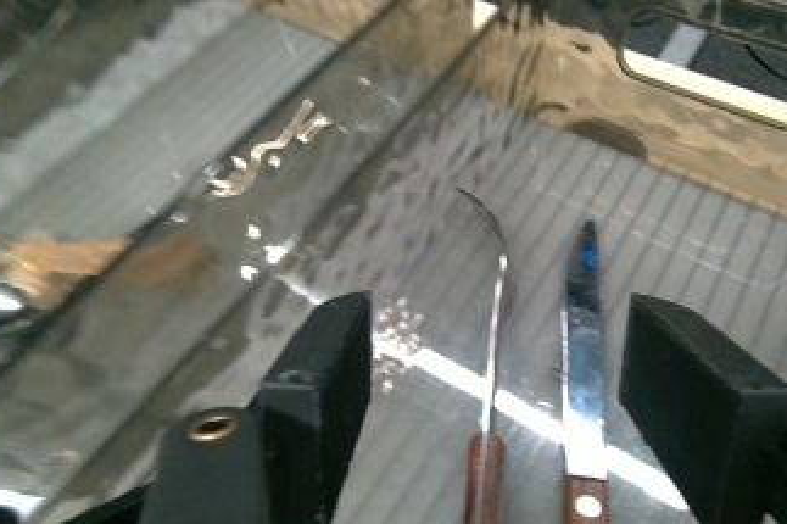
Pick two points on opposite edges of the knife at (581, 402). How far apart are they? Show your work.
True span ≈ 1.4 cm
Opposite edges: (563, 402), (602, 402)
Span in the image = 602 − 563 = 39 px
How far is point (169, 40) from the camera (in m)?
0.30
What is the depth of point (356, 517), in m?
0.18
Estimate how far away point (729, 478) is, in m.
0.07
